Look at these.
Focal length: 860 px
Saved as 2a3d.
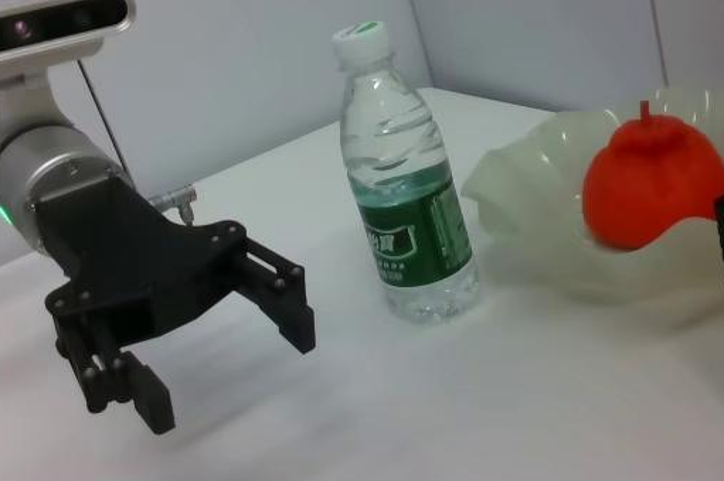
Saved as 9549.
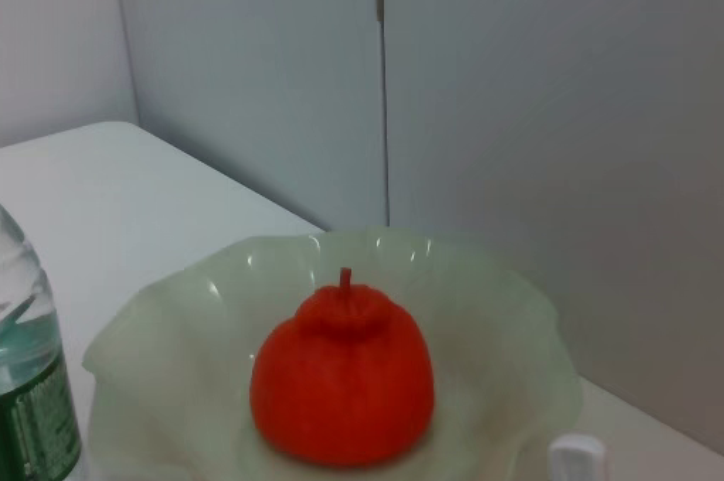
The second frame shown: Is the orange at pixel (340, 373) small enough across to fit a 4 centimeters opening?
Nope
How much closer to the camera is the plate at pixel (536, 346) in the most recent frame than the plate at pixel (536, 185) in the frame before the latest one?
18.4 centimeters
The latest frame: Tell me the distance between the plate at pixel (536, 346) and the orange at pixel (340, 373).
9.3 centimeters
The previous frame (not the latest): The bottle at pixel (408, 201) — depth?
48.1 centimeters
